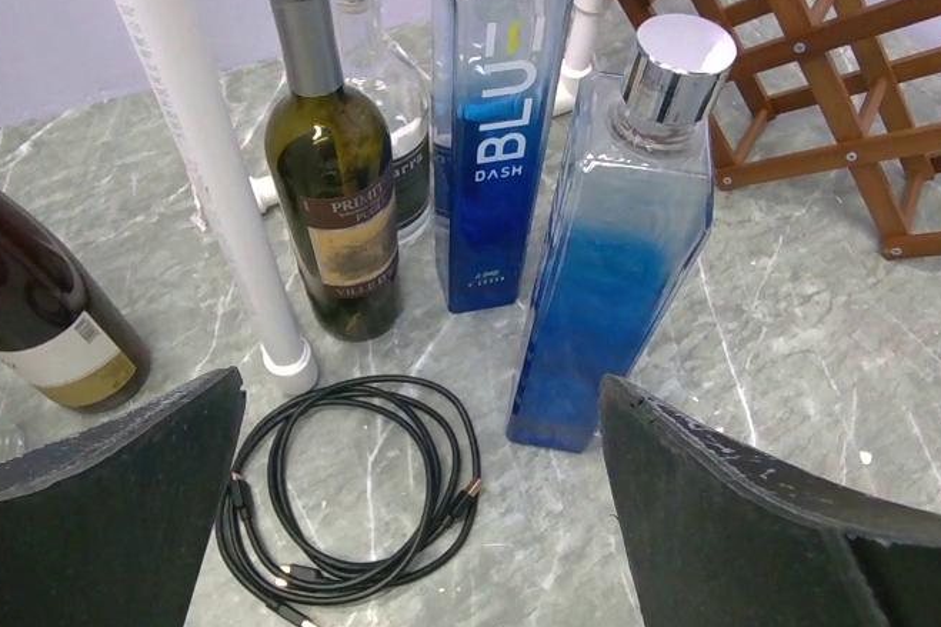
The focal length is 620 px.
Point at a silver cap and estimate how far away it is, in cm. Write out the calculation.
Location: (684, 44)
Edges: (666, 125), (693, 16)
Size in pixels = sqrt((693 - 666)^2 + (125 - 16)^2) = 112 px
Physical size: about 3.8 cm
Depth = focal length * physical size / size in pixels = 620 * 3.8 / 112 = 21.0 cm
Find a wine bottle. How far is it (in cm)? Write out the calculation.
Location: (327, 130)
Edges: (267, 157), (390, 149)
Size in pixels = sqrt((390 - 267)^2 + (157 - 149)^2) = 123 px
Physical size: about 6.9 cm
Depth = focal length * physical size / size in pixels = 620 * 6.9 / 123 = 34.8 cm
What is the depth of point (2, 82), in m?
0.606
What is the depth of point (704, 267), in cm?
54.2
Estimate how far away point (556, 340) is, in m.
0.325
